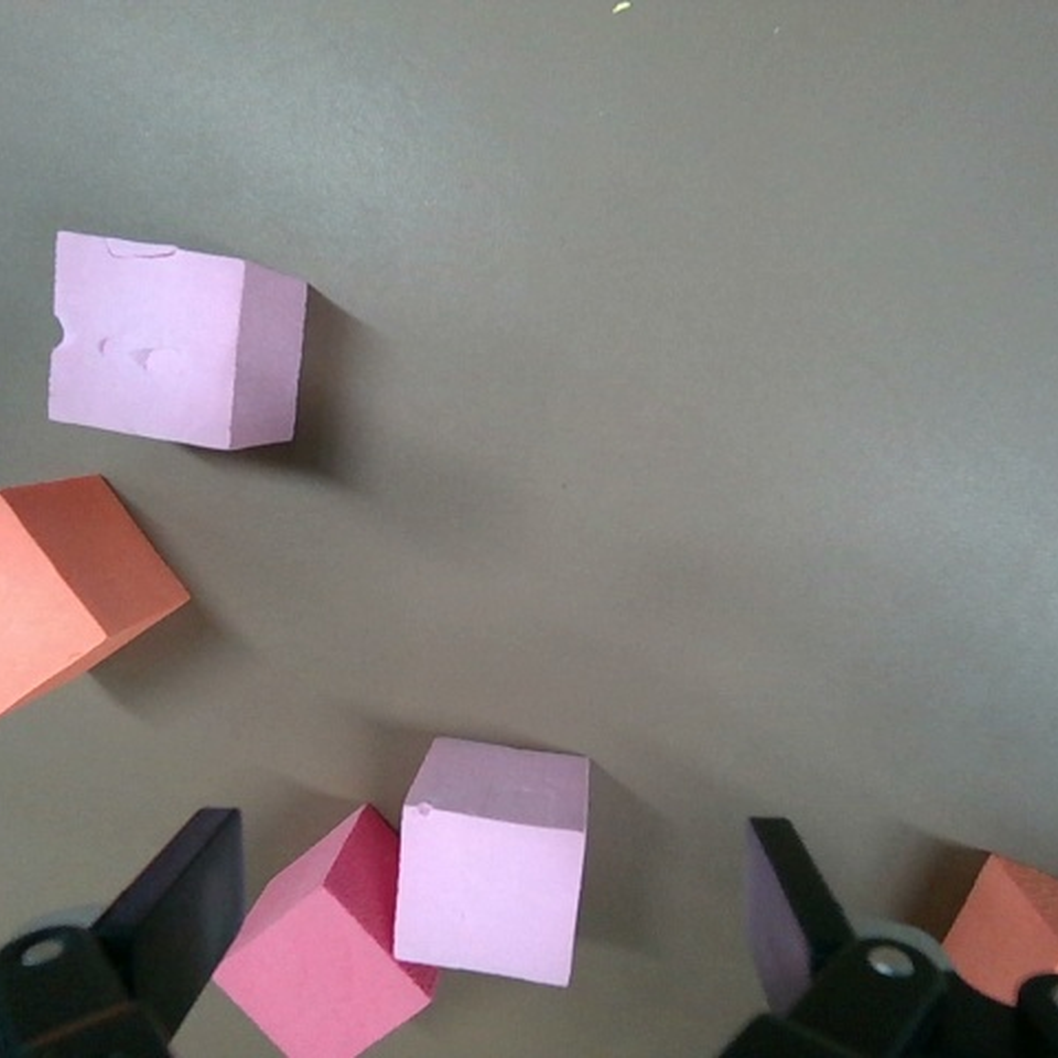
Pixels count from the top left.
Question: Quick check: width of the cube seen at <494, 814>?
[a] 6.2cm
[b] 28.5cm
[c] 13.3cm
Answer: a

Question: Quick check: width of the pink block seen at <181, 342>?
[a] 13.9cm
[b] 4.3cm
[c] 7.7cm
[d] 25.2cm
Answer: c

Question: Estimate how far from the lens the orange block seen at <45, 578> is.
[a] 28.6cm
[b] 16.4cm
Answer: a

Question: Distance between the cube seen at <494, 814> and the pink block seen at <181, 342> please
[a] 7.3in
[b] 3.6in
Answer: a

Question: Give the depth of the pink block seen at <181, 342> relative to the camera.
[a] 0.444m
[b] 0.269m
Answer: b

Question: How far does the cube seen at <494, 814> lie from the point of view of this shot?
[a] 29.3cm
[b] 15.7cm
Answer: a

